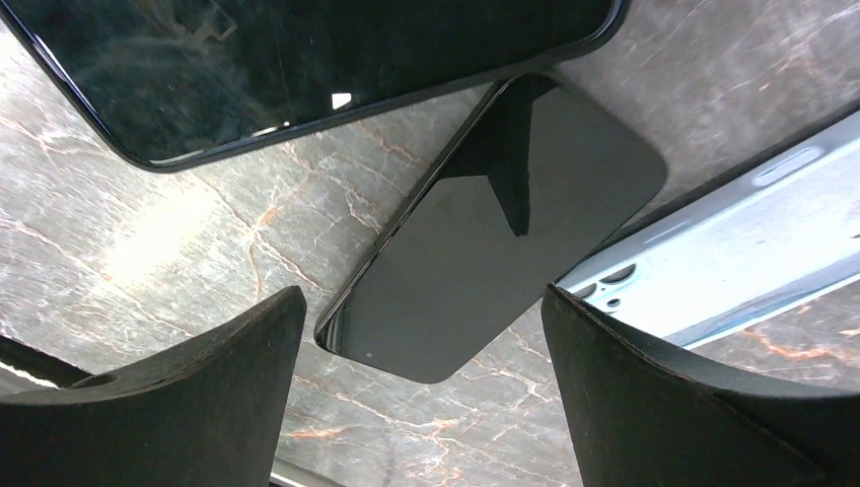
Operator: What's the spacing between the jaw tips and the phone at <545, 172>?
Robot: Approx. 5.9 cm.
